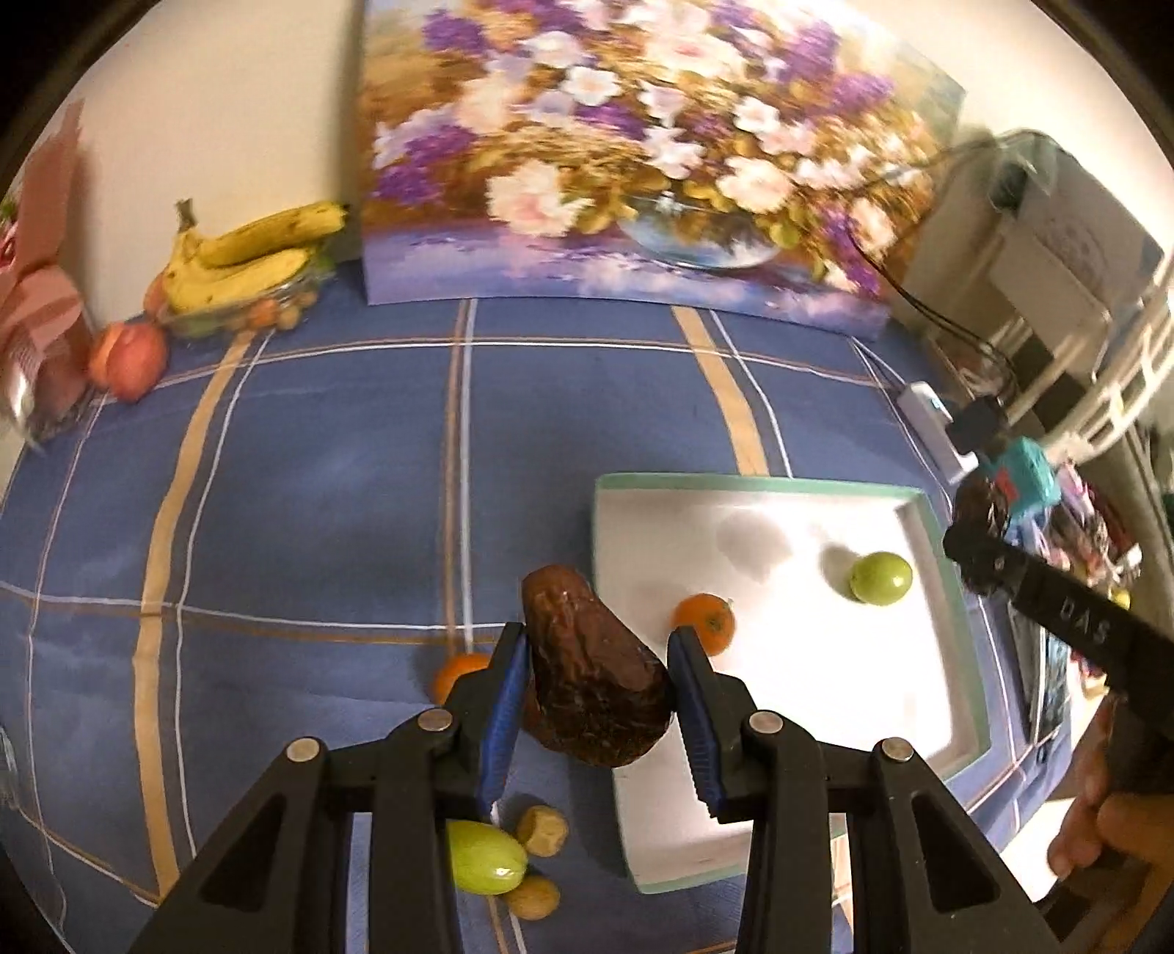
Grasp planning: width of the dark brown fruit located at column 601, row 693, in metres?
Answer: 0.031 metres.
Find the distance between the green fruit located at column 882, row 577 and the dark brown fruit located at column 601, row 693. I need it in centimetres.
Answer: 24.7 centimetres.
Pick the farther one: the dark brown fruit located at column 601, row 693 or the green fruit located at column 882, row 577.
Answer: The green fruit.
